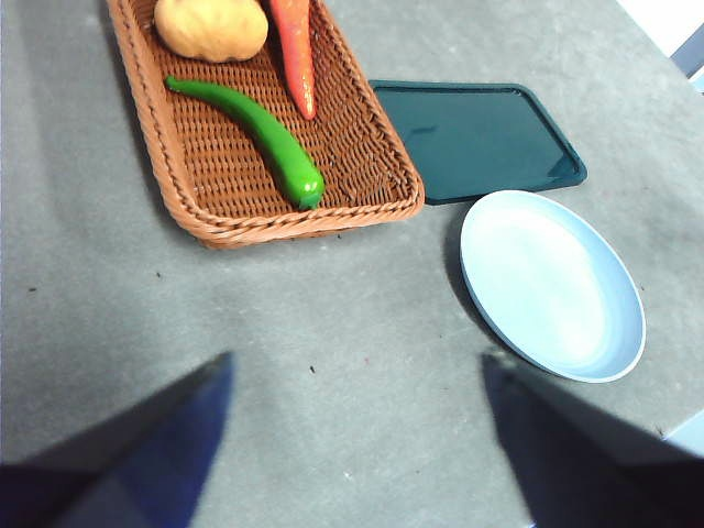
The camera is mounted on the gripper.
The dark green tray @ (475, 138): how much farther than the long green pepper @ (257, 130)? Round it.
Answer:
6 inches
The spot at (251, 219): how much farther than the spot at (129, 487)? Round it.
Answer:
9 inches
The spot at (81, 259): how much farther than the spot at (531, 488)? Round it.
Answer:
9 inches
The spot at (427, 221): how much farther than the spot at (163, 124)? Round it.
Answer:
5 inches
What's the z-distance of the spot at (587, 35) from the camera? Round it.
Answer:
33 inches
